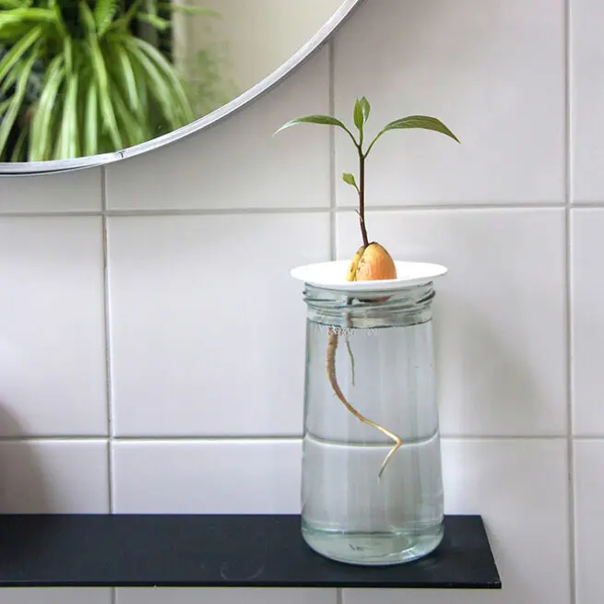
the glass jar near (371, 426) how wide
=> About 8.5 cm across.
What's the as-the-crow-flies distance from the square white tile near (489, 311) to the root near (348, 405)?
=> About 13.0 cm, straight-line.
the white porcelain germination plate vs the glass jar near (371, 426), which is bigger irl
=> The glass jar wins.
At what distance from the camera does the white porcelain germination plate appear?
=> The depth is 75.7 cm.
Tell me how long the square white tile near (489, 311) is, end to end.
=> Somewhere around 16.8 cm.
